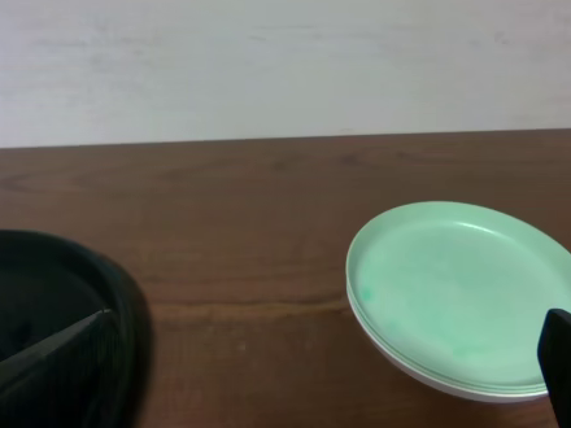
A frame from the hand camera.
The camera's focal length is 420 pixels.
**Looking down the gripper's axis, how far ahead of the tips is the plates at (471, 291)?**
20.2cm

**Which way should I jog the tool to line it up with the plates at (471, 291), left or right?**
right

